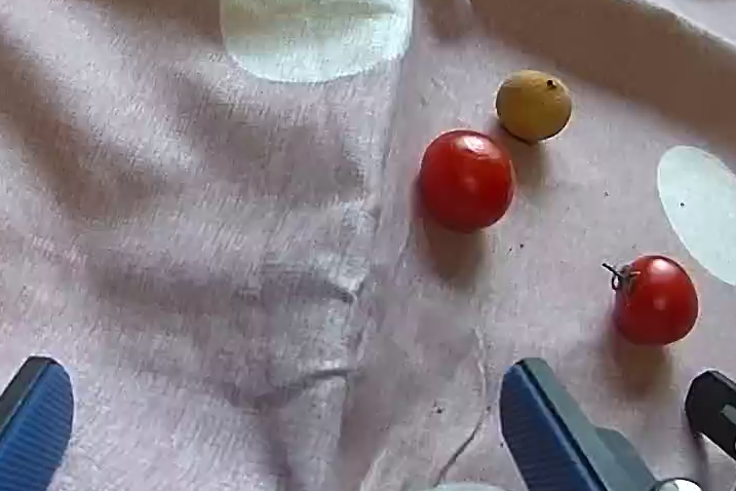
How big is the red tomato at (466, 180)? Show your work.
True size ≈ 2.9 cm
Opposite edges: (466, 130), (466, 231)
Apparent size = 231 - 130 = 101 px
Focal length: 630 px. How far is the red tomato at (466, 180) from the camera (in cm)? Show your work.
Depth = focal length × true size / apparent size = 630 × 2.9 / 101 = 18.1 cm
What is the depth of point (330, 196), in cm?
15.0
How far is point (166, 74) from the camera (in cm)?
19.0
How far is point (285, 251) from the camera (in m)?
0.143
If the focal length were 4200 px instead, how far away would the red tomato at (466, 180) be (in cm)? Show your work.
Depth = focal length × true size / apparent size = 4200 × 2.9 / 101 = 120.6 cm
